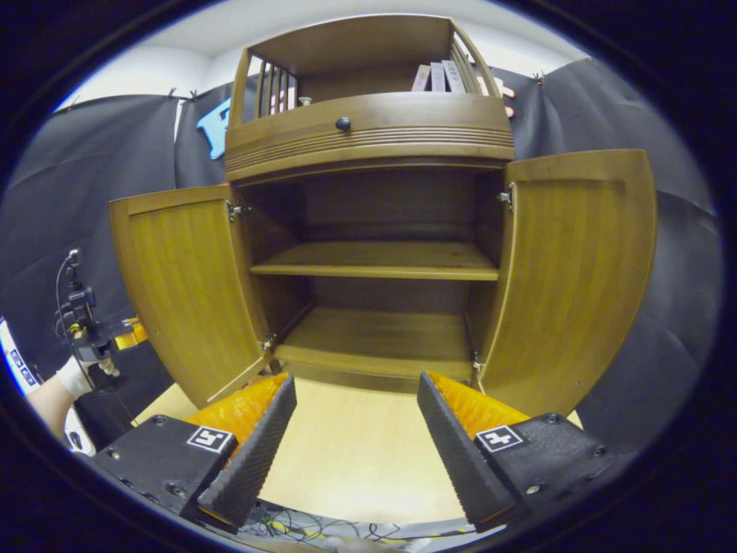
**I want to know how far the surface at (266,131) is from the camera.**
120 millimeters

**Could you check if the surface at (528,157) is closer to the camera than 200 millimeters? Return a boolean.**
false

**How far is the surface at (326,147) located from the surface at (404,269)?**
95 millimeters

**Determine whether the surface at (285,163) is positioned at a distance of less than 300 millimeters from the camera. Return a boolean.**
true

**In this picture, how far from the camera is the surface at (326,147)?**
118 millimeters

**the depth at the cabinet at (368,138)?**
113 millimeters

